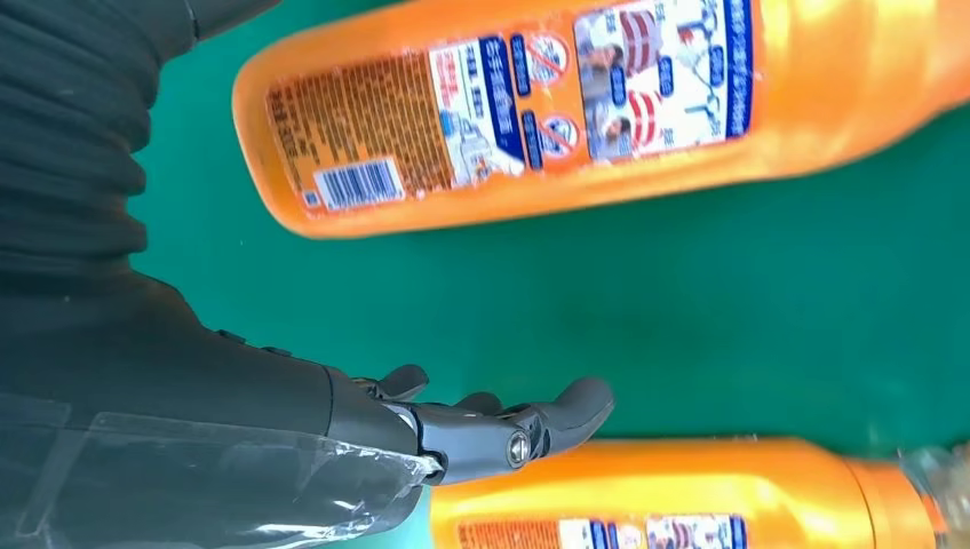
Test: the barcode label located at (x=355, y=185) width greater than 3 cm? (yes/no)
no
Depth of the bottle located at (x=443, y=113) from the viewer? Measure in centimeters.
17 cm
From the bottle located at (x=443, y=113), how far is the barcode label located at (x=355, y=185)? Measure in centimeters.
4 cm
